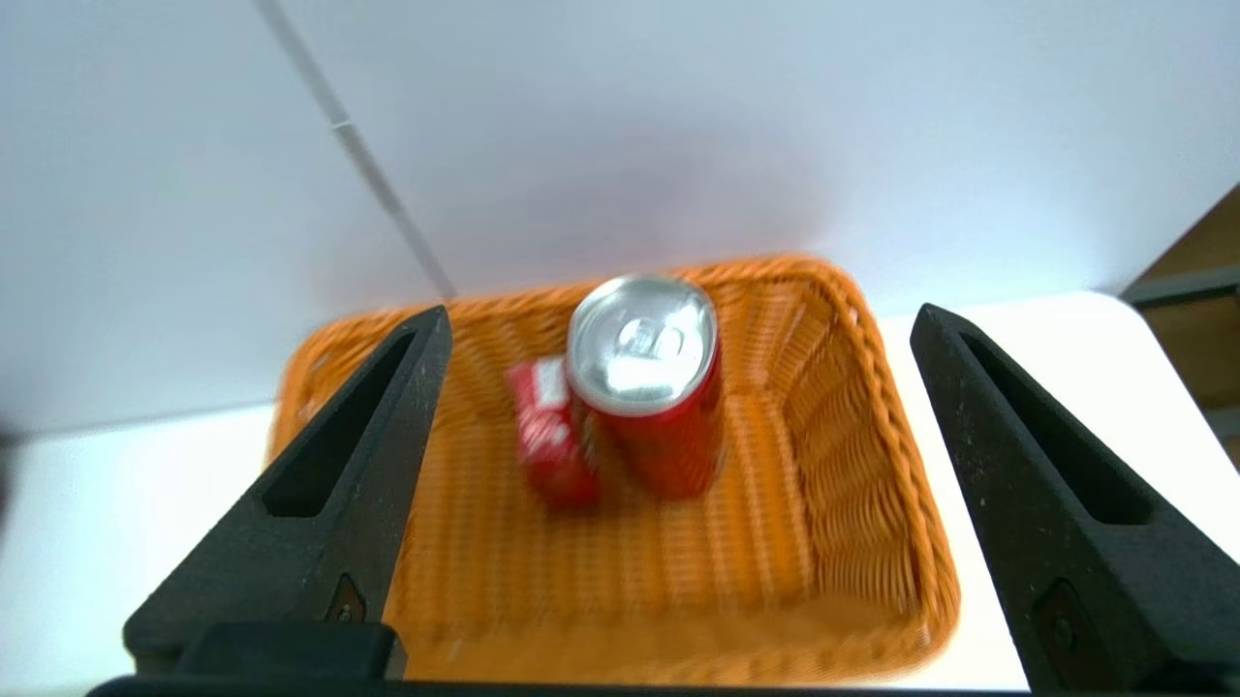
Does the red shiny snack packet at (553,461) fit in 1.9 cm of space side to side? No
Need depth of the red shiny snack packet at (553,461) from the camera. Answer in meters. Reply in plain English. From where the picture was taken, the red shiny snack packet at (553,461) is about 0.303 m away.
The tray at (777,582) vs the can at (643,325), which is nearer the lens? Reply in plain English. Depth-wise, of the tray at (777,582) and the can at (643,325), the nearer is the can.
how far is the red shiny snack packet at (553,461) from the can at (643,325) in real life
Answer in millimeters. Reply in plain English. The can at (643,325) and the red shiny snack packet at (553,461) sit about 90 mm from each other.
